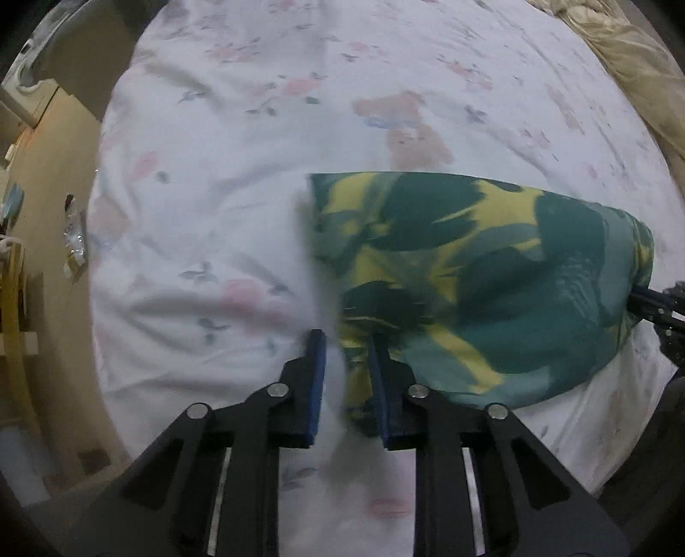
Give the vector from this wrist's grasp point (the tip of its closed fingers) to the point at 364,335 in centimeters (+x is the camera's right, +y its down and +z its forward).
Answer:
(0.9, -0.9, -2.1)

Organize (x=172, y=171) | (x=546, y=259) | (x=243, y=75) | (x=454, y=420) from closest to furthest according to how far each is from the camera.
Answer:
(x=454, y=420), (x=546, y=259), (x=172, y=171), (x=243, y=75)

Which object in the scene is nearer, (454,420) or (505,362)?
(454,420)

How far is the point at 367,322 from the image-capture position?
108 millimetres

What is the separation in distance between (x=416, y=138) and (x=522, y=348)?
127mm

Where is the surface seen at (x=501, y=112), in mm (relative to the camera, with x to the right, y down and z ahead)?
(128, -132, 154)

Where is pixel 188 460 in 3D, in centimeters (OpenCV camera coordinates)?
(-3.8, 4.5, 4.4)

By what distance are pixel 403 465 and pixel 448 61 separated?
11.53 inches

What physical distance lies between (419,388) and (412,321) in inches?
1.30

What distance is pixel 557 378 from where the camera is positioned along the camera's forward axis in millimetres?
87

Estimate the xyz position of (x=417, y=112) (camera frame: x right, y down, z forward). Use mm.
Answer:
(47, -104, 141)

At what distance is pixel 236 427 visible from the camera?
2.36 inches

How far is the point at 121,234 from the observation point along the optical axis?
0.104 metres

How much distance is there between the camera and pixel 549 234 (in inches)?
3.45

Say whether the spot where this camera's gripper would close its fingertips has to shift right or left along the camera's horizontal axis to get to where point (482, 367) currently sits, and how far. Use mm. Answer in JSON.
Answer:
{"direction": "right", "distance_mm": 60}

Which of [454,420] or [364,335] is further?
[364,335]

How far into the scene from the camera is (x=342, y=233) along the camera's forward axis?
0.108 metres

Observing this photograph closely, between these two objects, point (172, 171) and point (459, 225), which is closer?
point (459, 225)

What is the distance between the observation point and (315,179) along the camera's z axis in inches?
4.50

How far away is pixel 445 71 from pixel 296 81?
0.123 meters

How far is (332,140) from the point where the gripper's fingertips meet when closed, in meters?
0.109

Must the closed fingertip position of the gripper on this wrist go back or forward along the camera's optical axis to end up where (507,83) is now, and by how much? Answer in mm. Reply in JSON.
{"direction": "forward", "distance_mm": 35}

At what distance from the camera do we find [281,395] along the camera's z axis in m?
0.073

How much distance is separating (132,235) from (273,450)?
123 mm

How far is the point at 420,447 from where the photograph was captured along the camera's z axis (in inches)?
2.44

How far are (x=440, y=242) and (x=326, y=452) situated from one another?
0.105 meters

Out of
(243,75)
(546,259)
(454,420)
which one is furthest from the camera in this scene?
(243,75)
